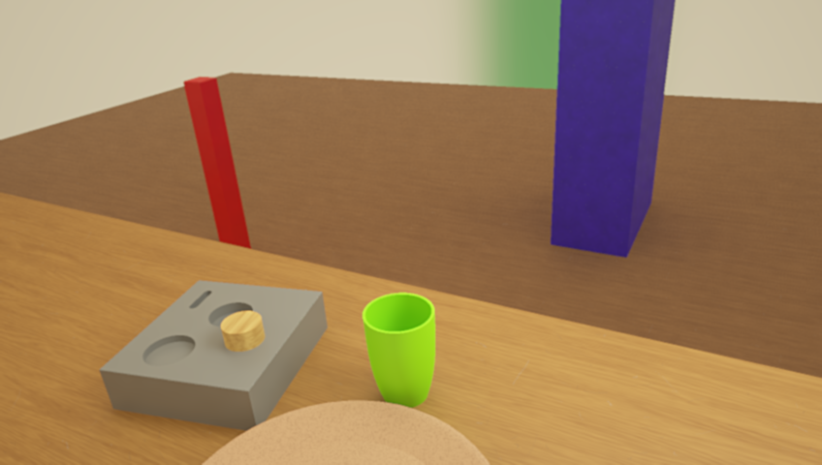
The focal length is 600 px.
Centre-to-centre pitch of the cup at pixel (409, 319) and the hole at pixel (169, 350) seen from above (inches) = 8.8
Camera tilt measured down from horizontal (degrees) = 26
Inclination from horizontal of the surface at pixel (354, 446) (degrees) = 1
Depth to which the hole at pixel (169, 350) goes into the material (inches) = 0.3
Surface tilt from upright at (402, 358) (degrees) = 2
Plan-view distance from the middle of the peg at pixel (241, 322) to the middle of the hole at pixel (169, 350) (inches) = 2.8
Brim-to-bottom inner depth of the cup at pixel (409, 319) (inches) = 3.2
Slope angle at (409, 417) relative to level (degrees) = 26
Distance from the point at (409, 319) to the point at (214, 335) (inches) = 7.6
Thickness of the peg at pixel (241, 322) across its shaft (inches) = 1.5
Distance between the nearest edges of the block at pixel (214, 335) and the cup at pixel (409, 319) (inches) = 3.3
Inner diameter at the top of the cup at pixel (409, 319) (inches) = 2.3
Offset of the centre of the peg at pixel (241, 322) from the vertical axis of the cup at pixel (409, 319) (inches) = 6.1
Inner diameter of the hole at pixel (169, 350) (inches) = 1.9
